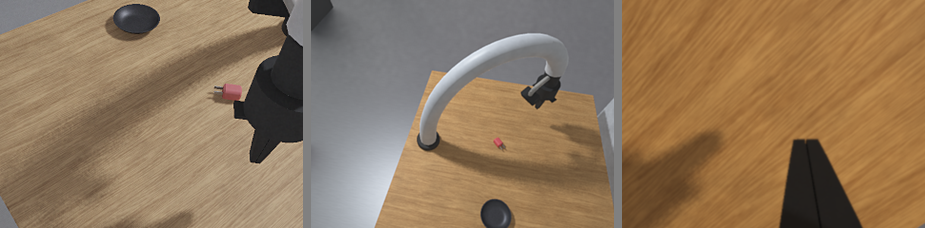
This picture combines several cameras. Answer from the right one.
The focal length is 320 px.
From where this photo was taken, how far away is the spot at 670,23? -> Around 9.4 inches
The spot at 816,128 vs the spot at 900,3: is the first one nearer the camera? Yes or no? -> No
What's the z-distance of the spot at 839,110 from the camera? -> Around 10.7 inches
